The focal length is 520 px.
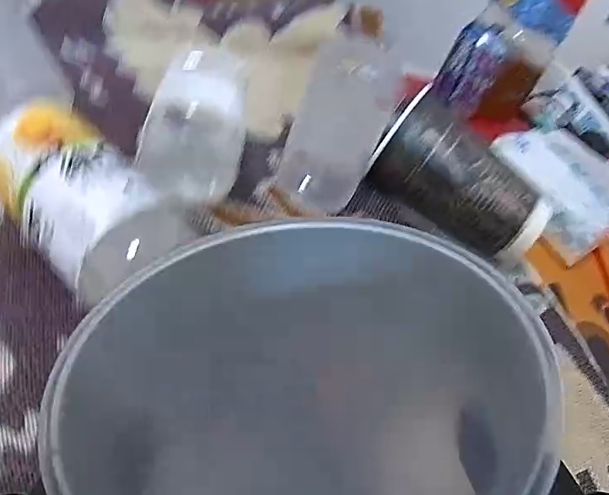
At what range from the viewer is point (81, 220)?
0.209 m

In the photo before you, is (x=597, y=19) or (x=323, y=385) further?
(x=597, y=19)

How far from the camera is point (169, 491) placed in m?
0.110

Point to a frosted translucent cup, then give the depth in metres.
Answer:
(304, 432), 0.127 metres

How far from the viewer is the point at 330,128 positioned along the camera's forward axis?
0.346 m

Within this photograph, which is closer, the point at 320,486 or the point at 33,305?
the point at 320,486

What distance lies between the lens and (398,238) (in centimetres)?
11.1

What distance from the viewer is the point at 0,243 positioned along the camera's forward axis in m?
0.251

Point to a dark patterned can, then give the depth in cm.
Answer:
[460,183], 36.0 cm

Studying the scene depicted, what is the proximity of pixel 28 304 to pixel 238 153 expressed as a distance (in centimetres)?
15.0

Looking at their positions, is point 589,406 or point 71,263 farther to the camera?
point 589,406

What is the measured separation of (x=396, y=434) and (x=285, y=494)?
0.034m

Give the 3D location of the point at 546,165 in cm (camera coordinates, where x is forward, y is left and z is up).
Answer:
(45.7, -23.2, 8.1)

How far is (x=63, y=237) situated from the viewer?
0.212 meters

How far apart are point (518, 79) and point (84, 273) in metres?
0.573

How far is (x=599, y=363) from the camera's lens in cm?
37.4

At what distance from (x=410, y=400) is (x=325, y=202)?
25.0 cm

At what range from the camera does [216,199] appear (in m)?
0.327

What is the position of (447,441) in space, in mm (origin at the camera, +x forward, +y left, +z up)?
(114, -34, -46)
